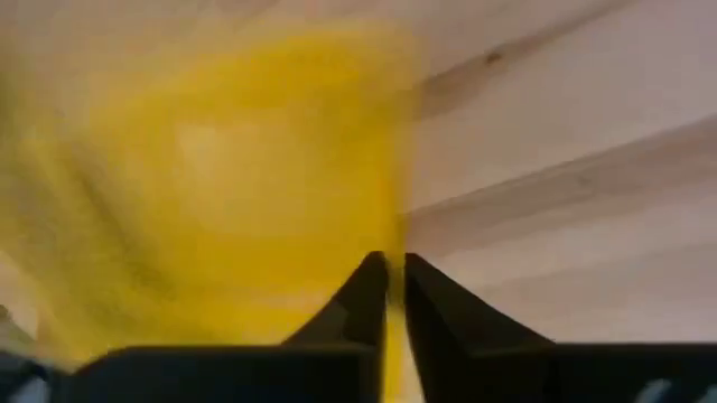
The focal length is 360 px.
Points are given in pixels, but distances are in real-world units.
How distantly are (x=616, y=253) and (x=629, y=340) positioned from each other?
4.9 cm

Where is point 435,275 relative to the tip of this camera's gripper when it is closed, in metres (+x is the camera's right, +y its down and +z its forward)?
(0.007, -0.002, -0.025)

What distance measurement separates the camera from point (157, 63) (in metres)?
0.152

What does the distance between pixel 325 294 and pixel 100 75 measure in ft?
0.483

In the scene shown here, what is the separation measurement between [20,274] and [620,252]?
361 millimetres

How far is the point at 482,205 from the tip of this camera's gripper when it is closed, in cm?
5.8

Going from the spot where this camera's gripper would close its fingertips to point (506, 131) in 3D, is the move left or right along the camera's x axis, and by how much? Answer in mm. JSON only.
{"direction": "right", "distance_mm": 43}

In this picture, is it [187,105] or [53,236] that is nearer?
[187,105]

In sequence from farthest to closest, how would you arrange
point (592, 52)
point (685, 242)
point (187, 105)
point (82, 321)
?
1. point (82, 321)
2. point (187, 105)
3. point (685, 242)
4. point (592, 52)

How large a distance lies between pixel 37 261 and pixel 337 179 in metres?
0.231

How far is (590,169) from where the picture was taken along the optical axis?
13.1 centimetres

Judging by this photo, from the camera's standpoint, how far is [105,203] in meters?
0.202

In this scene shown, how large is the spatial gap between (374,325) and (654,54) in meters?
0.120

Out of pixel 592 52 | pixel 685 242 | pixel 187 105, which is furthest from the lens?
pixel 187 105

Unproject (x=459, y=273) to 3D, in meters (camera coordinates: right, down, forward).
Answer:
(0.045, 0.031, 0.166)

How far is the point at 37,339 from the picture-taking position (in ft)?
0.927

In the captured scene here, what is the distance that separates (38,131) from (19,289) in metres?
0.147

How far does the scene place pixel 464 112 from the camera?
0.434 ft

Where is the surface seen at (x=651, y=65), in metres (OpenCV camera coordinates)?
(0.090, -0.044, 0.112)

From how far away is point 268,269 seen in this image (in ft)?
0.629

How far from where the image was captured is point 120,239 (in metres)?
0.213

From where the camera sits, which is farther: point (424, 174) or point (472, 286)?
point (472, 286)

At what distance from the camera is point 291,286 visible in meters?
0.193

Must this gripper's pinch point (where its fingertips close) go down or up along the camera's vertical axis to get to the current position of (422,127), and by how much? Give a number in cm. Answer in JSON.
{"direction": "up", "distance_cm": 4.9}

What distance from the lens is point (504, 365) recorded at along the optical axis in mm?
42

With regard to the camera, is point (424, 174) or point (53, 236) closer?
point (424, 174)

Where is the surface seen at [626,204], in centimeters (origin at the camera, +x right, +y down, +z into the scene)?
(9.9, 0.0, 13.3)
